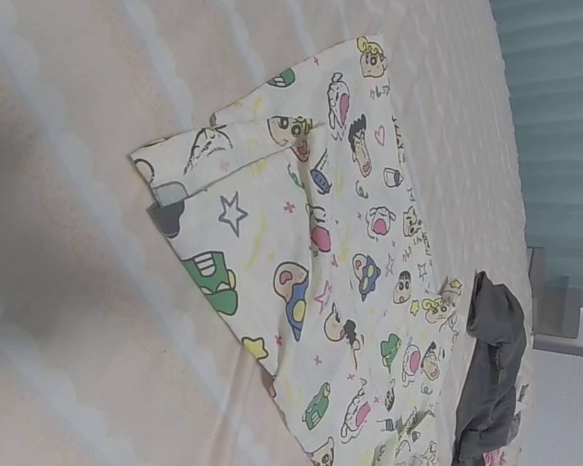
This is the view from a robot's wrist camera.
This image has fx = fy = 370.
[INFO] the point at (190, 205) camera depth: 0.202 metres
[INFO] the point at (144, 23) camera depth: 0.202 metres
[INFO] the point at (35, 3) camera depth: 0.153 metres
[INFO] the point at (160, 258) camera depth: 0.207 metres
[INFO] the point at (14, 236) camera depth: 0.148 metres
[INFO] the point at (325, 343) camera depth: 0.299 metres
